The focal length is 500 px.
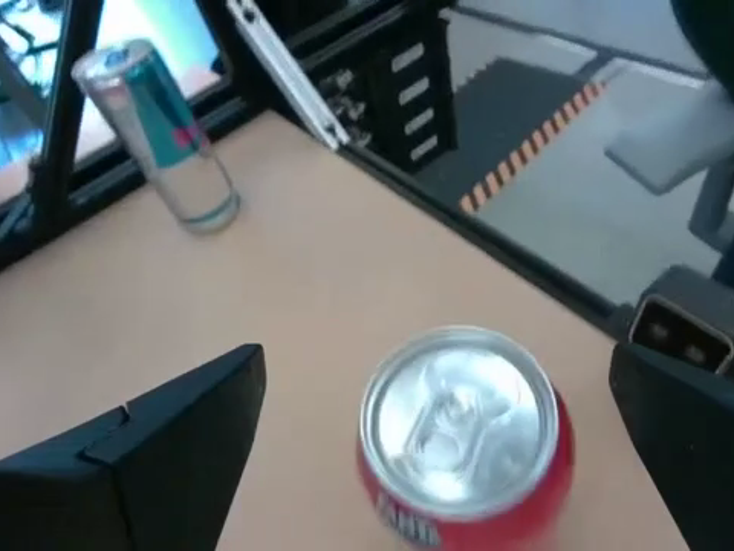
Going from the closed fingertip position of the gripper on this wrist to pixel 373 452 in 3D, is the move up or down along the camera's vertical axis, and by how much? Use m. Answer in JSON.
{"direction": "down", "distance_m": 0.026}

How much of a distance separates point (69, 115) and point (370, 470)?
39.3cm

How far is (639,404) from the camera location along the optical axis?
93mm

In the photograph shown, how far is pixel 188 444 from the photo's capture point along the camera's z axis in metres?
0.08

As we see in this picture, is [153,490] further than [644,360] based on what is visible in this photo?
No

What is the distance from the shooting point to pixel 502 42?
161.7 cm

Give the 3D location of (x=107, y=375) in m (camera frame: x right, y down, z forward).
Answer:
(-0.170, 0.066, 0.331)

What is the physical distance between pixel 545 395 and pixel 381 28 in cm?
49.8

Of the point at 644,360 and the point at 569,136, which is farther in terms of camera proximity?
the point at 569,136

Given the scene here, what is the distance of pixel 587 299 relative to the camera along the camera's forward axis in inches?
11.01

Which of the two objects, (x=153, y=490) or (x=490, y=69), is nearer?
(x=153, y=490)

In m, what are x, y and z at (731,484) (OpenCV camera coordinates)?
(0.055, 0.032, 0.071)

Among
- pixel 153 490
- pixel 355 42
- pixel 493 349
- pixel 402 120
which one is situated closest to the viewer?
pixel 153 490

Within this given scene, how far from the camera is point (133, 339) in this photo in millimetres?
347

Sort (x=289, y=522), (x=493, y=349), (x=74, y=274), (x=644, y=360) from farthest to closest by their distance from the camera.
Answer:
(x=74, y=274) > (x=289, y=522) > (x=493, y=349) > (x=644, y=360)

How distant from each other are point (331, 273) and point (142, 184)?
226 millimetres

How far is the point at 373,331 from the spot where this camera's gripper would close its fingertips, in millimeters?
201

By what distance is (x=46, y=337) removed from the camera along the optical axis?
14.40 inches

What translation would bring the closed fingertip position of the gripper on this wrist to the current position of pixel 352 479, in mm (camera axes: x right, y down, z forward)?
(-23, 84, 144)

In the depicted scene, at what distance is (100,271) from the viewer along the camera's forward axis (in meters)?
0.40

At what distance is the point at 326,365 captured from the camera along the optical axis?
30.0cm

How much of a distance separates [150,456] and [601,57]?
5.519 feet

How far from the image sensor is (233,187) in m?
0.40

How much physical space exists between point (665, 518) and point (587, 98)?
1323 mm

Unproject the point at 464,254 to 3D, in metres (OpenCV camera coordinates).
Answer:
(0.066, -0.014, 0.332)

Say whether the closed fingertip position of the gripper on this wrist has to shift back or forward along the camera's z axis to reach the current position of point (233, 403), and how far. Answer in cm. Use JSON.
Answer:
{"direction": "back", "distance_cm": 1.8}

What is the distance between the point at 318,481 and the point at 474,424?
15.4 centimetres
